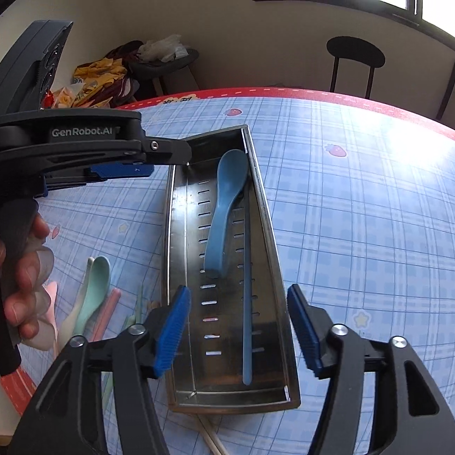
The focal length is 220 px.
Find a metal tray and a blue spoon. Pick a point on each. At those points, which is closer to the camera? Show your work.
Metal tray: at (204, 379), depth ≈ 15.8 cm
Blue spoon: at (233, 163), depth ≈ 24.1 cm
Comparison: 15.8 < 24.1
Closer: metal tray
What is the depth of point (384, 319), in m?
0.15
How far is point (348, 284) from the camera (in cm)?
17.8
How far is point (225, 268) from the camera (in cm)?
20.4
